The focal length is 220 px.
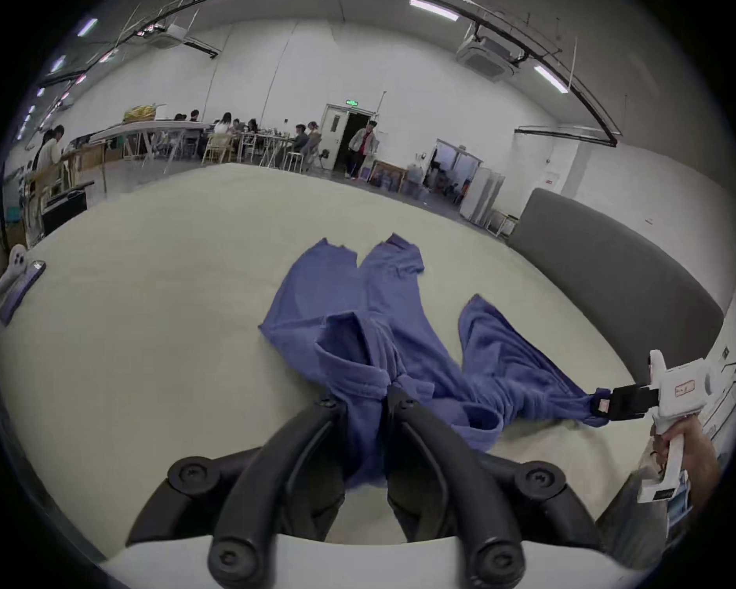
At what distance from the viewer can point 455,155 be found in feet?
20.883

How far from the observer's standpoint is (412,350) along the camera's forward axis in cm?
20.3

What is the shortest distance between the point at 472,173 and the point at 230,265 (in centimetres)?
870.1

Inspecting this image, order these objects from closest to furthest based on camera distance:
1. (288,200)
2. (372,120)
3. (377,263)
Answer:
(377,263)
(288,200)
(372,120)

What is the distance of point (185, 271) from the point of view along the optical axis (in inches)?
9.36

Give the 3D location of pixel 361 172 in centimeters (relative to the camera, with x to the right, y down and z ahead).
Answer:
(-19.5, -371.5, 612.3)

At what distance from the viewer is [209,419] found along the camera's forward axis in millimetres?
125

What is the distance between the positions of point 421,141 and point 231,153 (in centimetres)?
544.9

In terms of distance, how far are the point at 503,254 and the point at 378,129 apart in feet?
21.745

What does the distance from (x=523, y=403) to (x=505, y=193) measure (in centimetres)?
882.0

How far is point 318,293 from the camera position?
0.777ft

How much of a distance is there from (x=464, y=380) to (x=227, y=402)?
20.5cm

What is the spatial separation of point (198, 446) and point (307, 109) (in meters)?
7.793

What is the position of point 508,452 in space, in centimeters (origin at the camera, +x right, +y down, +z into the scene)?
(15.0, 17.0, 16.7)

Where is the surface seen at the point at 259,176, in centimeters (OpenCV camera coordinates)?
(-48.8, -52.9, 83.4)

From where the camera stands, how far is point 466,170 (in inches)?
263.30

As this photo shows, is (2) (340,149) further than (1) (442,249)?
Yes

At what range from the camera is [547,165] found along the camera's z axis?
5621 mm

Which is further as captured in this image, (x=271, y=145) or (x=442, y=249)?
(x=271, y=145)

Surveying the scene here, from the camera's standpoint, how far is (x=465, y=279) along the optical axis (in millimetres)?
517

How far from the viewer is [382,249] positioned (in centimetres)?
47.3

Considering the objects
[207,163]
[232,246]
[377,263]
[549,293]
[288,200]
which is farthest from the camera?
[207,163]

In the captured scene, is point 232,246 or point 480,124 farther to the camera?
point 480,124
